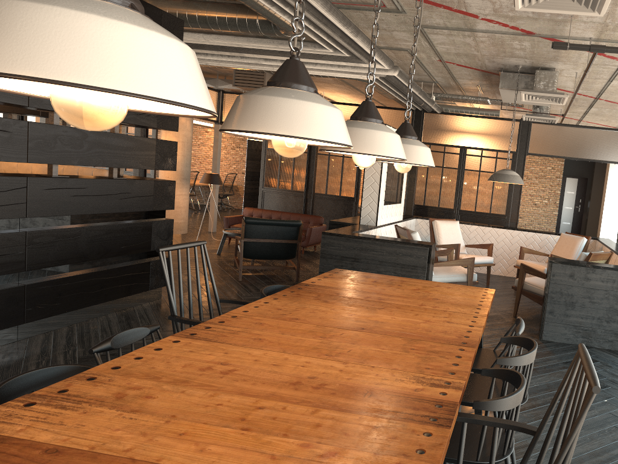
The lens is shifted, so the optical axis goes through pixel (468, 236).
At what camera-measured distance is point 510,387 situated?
261cm

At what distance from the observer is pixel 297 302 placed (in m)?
2.58

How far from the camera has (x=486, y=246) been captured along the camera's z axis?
761 cm

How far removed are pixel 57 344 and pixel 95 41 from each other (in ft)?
13.4

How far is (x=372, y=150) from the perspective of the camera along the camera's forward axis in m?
1.94

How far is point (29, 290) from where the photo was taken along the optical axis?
3644 millimetres

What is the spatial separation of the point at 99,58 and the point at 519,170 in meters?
8.63

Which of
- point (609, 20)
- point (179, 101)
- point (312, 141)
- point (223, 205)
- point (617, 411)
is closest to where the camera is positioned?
point (179, 101)

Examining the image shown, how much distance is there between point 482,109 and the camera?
9.79 metres

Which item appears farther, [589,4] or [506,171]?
[506,171]

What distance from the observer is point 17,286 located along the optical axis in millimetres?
3551

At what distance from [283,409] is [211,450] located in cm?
26

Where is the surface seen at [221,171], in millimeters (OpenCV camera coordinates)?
(-7317, -1927, 14856)

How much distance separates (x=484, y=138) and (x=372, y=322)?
7.16 m

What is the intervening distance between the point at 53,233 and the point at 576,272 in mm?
4386

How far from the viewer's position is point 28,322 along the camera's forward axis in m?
3.66

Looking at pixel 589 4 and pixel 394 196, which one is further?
pixel 394 196

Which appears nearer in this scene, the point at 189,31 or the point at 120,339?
the point at 120,339

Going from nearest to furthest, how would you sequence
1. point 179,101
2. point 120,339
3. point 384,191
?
point 179,101, point 120,339, point 384,191

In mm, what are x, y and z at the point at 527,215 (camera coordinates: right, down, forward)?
(1633, -601, 13923)

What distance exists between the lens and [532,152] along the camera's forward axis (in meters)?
9.07

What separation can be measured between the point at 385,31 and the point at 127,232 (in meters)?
3.35

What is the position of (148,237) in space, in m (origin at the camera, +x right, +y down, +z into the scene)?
(-3.02, 0.01, 4.73)
